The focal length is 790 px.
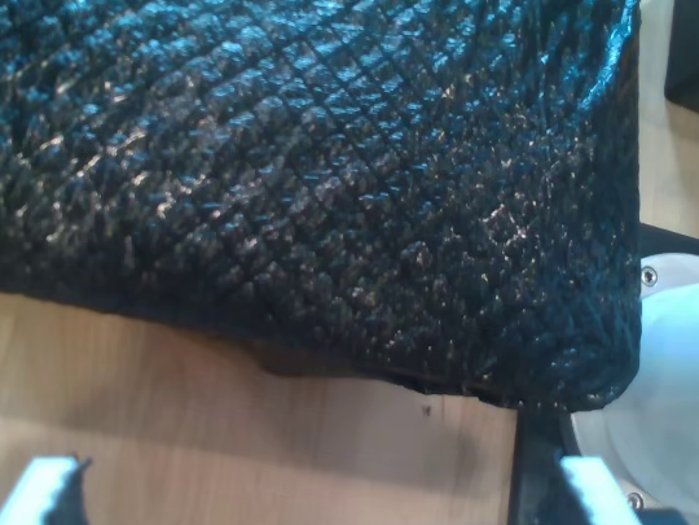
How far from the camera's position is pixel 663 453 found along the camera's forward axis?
287 mm

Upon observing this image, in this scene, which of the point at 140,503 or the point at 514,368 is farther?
the point at 140,503

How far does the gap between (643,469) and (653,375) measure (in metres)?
0.035

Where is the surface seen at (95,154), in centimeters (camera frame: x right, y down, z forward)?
(-6.0, -2.5, 18.5)

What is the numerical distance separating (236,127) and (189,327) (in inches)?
2.04

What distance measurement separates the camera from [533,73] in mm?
239

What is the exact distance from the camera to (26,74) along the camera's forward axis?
0.184m

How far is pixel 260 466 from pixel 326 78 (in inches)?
5.75

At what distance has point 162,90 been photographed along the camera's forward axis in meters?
0.194

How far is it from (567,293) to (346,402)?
0.107 m

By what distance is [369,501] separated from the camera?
0.979 ft

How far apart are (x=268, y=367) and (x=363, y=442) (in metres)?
0.048

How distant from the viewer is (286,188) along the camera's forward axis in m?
0.200

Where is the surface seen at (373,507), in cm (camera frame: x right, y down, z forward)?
(0.9, 9.2, 29.8)

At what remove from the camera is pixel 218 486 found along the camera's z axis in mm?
279

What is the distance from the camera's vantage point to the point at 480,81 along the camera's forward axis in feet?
0.755

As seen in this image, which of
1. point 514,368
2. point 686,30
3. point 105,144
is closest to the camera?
point 105,144

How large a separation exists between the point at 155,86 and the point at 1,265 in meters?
0.056

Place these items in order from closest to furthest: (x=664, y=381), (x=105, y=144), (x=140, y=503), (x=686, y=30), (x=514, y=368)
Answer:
1. (x=105, y=144)
2. (x=514, y=368)
3. (x=140, y=503)
4. (x=664, y=381)
5. (x=686, y=30)

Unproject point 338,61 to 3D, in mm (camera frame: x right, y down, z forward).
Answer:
(-3, -54, 214)

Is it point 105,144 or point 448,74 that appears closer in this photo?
point 105,144

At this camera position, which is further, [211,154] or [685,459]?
[685,459]

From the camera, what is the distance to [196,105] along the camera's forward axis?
196 millimetres
